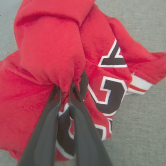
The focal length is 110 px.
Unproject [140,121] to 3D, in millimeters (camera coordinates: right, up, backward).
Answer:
(60, -41, -133)

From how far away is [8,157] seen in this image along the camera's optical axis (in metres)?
0.130

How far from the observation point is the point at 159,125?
132 mm

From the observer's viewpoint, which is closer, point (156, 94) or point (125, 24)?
point (156, 94)

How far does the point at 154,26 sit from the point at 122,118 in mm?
133

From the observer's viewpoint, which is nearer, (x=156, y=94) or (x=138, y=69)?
(x=138, y=69)

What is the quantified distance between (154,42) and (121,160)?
0.476ft

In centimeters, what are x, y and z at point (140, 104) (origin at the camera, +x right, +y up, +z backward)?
(6.2, -2.4, -13.8)

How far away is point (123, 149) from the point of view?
127 mm

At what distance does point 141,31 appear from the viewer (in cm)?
16.5

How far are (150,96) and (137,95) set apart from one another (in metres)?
0.013

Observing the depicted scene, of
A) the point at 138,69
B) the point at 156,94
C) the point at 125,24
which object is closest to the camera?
the point at 138,69

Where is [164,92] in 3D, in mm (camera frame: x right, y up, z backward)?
(89, -10, -140)

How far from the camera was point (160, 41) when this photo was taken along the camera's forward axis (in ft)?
0.520

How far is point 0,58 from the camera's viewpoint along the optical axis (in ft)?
0.567

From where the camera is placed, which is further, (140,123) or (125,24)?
(125,24)

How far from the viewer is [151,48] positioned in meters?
0.156

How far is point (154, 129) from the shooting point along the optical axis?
0.131 metres

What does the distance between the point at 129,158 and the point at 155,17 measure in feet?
0.605

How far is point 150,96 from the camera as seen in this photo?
0.140 metres

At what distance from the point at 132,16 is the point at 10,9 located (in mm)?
255

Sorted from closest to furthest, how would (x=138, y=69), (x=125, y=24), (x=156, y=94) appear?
(x=138, y=69)
(x=156, y=94)
(x=125, y=24)

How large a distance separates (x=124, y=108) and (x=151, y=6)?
16.0 cm
